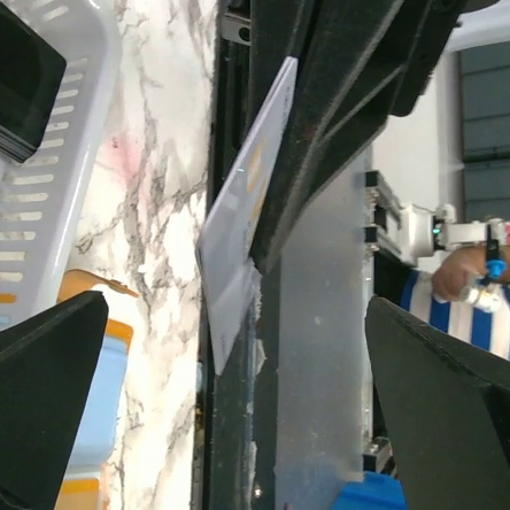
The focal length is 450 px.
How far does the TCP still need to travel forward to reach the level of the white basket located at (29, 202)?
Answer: about 7.0 cm
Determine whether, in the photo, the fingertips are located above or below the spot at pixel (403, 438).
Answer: above
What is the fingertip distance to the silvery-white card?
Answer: about 5.5 cm
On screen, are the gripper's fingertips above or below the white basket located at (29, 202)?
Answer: below
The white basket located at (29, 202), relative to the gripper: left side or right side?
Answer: left
